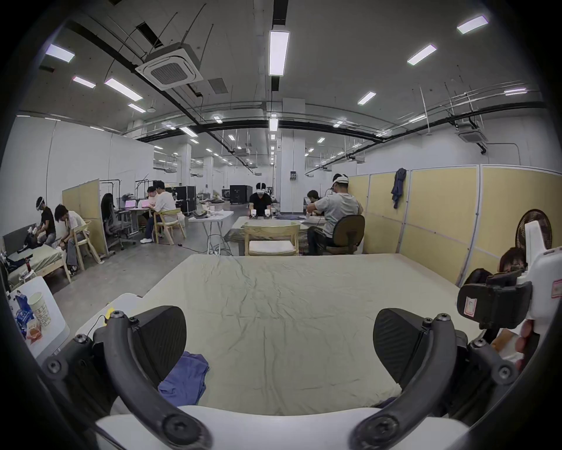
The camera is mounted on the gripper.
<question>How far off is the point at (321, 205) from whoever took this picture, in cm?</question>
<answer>About 193.3 centimeters</answer>
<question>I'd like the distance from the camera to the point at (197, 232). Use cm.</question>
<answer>About 392.2 centimeters</answer>
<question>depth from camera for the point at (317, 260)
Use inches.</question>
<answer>About 50.9 inches</answer>
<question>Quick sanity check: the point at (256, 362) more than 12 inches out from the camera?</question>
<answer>Yes</answer>
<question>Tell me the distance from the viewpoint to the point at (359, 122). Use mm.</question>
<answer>About 6272 millimeters</answer>
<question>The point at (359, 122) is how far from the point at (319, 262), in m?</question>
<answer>About 7.930 meters</answer>
